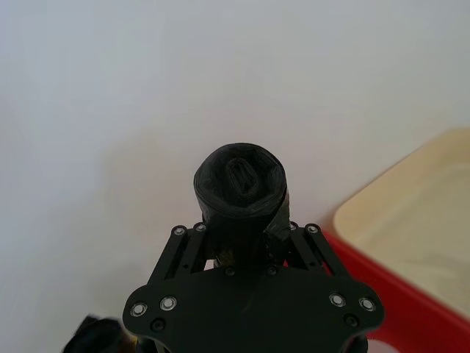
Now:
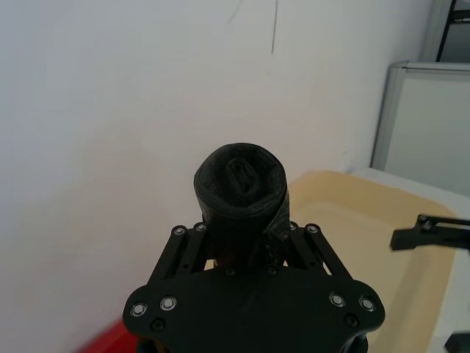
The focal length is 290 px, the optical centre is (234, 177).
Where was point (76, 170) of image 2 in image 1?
[245, 124]
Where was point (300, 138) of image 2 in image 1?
[434, 89]
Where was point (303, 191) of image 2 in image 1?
[436, 147]
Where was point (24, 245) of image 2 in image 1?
hidden
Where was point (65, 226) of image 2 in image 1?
hidden
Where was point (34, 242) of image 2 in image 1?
hidden
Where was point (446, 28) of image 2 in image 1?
out of view
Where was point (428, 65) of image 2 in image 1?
out of view
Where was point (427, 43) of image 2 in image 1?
out of view
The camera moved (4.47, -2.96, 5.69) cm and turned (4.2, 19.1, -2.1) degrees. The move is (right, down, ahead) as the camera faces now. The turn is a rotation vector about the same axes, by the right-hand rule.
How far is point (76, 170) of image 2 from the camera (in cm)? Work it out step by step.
Match in image 1: (245, 124)
Lens distortion: small
With the camera's turn undone = (245, 124) rotated by (-4.2, -19.1, 2.1) degrees = (148, 143)
Disparity in x = 148 − 76 = 72 px
Pixels from centre = 148 − 234 = -86 px
Depth = (focal length × move right − pixels from centre × move ahead) / disparity = (290 × 4.47 − (-86) × 5.69) / 72 = (1296.3 − (-489.34)) / 72 = 1785.64 / 72 = 24.8 cm
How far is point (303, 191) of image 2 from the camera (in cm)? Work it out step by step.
Match in image 1: (436, 147)
Lens distortion: small
With the camera's turn undone = (436, 147) rotated by (-4.2, -19.1, 2.1) degrees = (316, 176)
Disparity in y = 176 − 191 = -15 px
Pixels from centre = 176 − 177 = -1 px
Depth = (focal length × move down − pixels from centre × move ahead) / disparity = (290 × (-2.96) − (-1) × 5.69) / (-15) = (-858.4 − (-5.69)) / (-15) = -852.71 / (-15) = 56.8 cm
